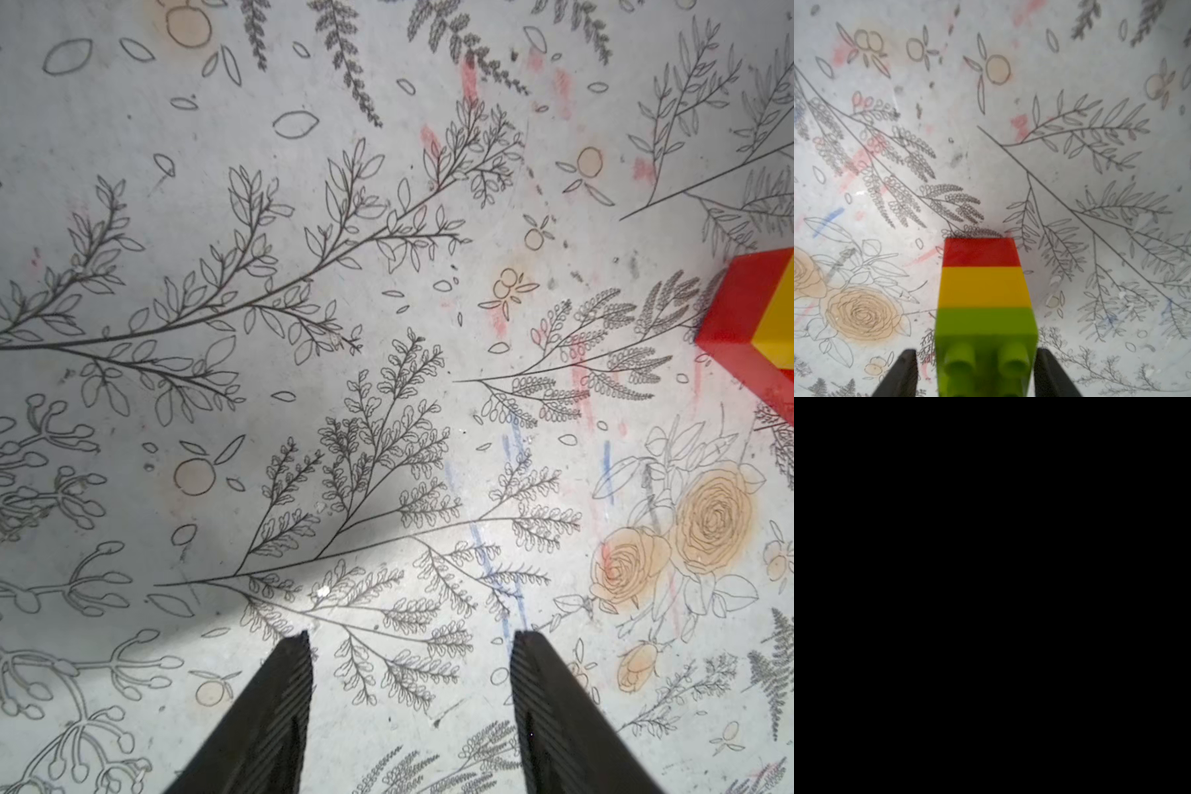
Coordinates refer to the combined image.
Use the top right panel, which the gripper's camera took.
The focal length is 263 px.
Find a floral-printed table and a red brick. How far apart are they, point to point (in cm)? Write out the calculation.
Floral-printed table: pixel (1131, 183), depth ≈ 10.9 cm
Red brick: pixel (979, 252), depth ≈ 10.9 cm
Offset in the image plane ≈ 6.9 cm
Depth offset = 10.9 - 10.9 = 0.0 cm
Distance = sqrt(offset in the image plane^2 + depth offset^2) = sqrt(6.9^2 + 0.0^2) = 6.9 cm
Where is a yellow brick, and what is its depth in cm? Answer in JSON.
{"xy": [983, 286], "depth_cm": 9.4}
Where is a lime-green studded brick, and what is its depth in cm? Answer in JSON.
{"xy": [984, 324], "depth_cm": 8.1}
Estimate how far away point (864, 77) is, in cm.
8.8
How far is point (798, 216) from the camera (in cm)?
11.1
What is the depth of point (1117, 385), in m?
0.176
